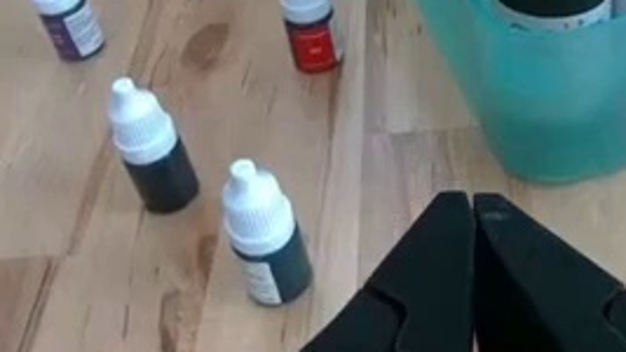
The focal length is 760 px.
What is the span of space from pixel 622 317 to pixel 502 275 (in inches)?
0.62

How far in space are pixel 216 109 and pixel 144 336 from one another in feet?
0.30

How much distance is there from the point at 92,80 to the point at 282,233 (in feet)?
0.47

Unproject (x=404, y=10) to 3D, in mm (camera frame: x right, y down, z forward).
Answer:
(38, -68, 309)

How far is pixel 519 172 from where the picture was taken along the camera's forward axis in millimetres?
235

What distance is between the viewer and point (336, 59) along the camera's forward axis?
0.29 metres

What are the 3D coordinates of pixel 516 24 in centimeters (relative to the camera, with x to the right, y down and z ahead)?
(5.5, -4.1, 20.0)

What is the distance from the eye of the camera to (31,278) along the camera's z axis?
25.0 cm

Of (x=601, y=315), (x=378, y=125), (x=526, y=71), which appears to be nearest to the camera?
(x=601, y=315)

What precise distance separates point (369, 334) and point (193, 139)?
0.715 ft

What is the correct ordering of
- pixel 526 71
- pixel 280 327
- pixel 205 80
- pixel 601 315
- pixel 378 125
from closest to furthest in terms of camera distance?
1. pixel 601 315
2. pixel 526 71
3. pixel 280 327
4. pixel 378 125
5. pixel 205 80

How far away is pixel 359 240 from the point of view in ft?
0.77

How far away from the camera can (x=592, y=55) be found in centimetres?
18.5

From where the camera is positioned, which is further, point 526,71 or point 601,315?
point 526,71

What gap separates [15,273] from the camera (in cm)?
25.2

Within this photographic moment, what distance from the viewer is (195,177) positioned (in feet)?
0.87

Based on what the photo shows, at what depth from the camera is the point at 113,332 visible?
9.06 inches

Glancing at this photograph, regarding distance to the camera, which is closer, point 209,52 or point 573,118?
point 573,118

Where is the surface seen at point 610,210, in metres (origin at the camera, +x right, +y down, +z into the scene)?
(0.090, 0.010, 0.224)

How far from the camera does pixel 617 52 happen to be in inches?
7.33

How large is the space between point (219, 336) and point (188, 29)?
150 mm

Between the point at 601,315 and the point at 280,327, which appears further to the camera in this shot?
the point at 280,327
